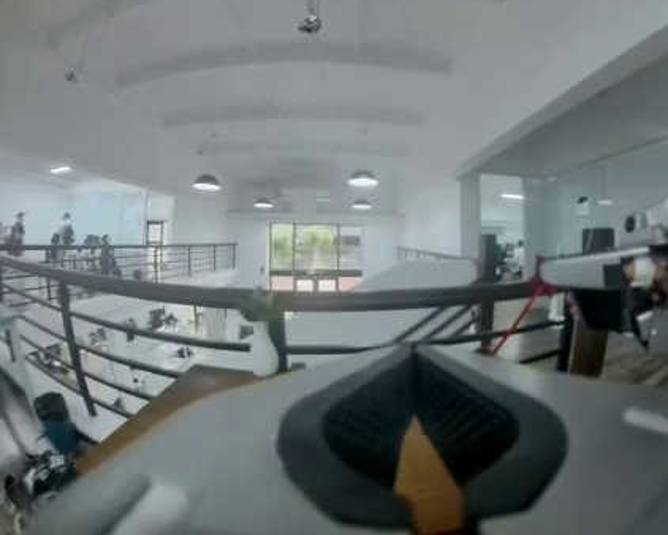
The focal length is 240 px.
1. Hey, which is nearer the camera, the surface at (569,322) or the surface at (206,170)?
surface at (569,322)
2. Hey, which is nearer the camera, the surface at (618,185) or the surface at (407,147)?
surface at (618,185)
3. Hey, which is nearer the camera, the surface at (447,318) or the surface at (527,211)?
surface at (447,318)
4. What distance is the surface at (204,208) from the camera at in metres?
6.34
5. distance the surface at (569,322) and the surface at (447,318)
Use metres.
1.60
